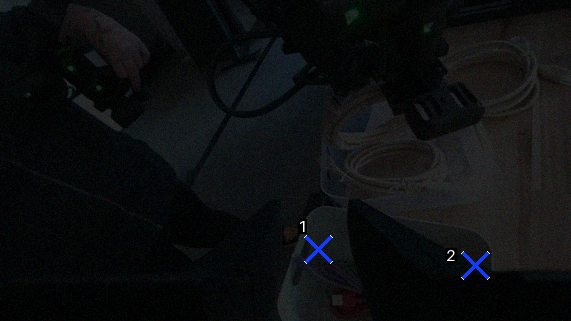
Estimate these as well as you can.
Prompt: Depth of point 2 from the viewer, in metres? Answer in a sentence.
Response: I'd estimate 0.060 metres.

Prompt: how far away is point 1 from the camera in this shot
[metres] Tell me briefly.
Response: Approximately 0.381 metres.

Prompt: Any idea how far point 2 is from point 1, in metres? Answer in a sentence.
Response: My estimate is 0.334 metres.

